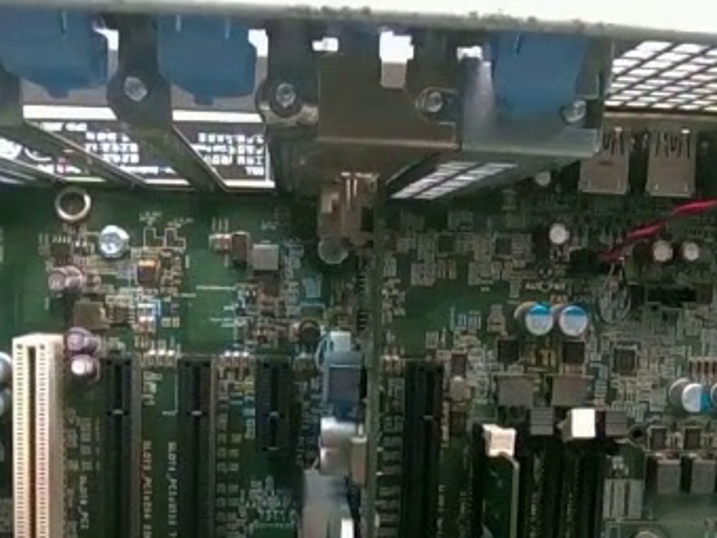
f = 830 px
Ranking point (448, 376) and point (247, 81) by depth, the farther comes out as point (448, 376).
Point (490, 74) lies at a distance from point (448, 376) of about 13 cm.
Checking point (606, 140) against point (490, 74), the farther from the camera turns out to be point (606, 140).
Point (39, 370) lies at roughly 21 cm from the camera.
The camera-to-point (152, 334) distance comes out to 22 cm.
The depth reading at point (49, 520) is 21 cm.
